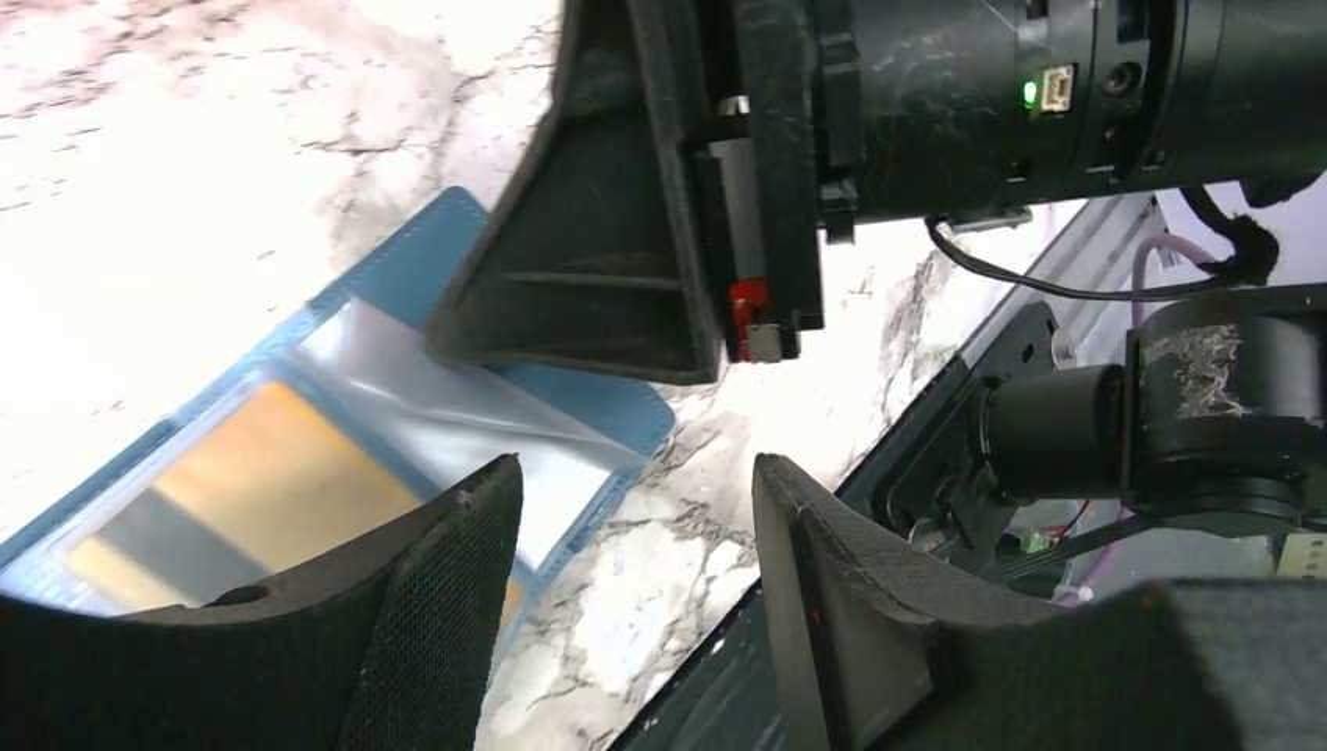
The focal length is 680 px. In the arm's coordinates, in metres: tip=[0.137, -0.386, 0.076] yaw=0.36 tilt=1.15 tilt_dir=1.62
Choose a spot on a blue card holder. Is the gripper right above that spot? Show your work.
Blue card holder: at (402, 273)
Going straight down, the gripper lands at: (513, 479)
Gap right in the picture ≈ -0.036 m
Gap up in the picture ≈ 0.057 m
Picture right, in the arm's axes = (cos(yaw), sin(yaw)) = (cos(0.36), sin(0.36)) = (0.936, 0.352)
Picture up, in the arm's axes = (-sin(yaw), cos(yaw)) = (-0.352, 0.936)
Move = gap right · picture right + gap up · picture up = -0.036 · (0.936, 0.352) + 0.057 · (-0.352, 0.936) = (-0.054, 0.041) m
Goal = tip + move = (0.137, -0.386) + (-0.054, 0.041) = (0.083, -0.345) m
Length of the move = √((-0.054)² + 0.041²) = 0.068 m
Lined up (within 0.02 m)? 0.068 ≥ 0.02, so no
